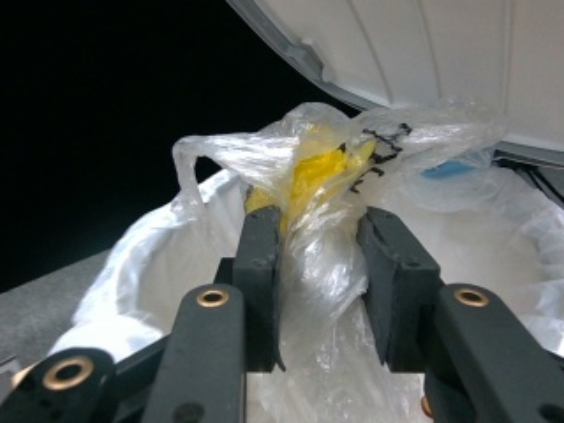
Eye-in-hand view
<question>In this picture, how far from the camera is the spot at x=351, y=258? Reply in plain English.</question>
<answer>10.5 cm or so.</answer>
<question>Tell me the distance between the spot at x=392, y=289 and the lined bin seen at x=549, y=238. Reply in plain English.</question>
<answer>About 15.3 cm apart.</answer>
<question>Quick one: the spot at x=69, y=316 or the lined bin seen at x=549, y=238, which is farther out from the camera? Reply in plain English.</question>
<answer>The spot at x=69, y=316, I'd say.</answer>
<question>nearer the camera? the spot at x=277, y=25 or the spot at x=510, y=106
Reply in plain English.</question>
<answer>The spot at x=510, y=106, by the look of it.</answer>
<question>need distance the spot at x=207, y=321 to the spot at x=510, y=106
Reply in plain English.</question>
<answer>Roughly 17.4 cm.</answer>
<question>Would the spot at x=392, y=289 be more than 5 cm from the camera in this shot? Yes or no?</question>
<answer>yes</answer>
<question>How long would a straight line from the spot at x=413, y=50 to the spot at x=69, y=316 be? Reply in plain English.</question>
<answer>Estimated: 133.8 cm.</answer>
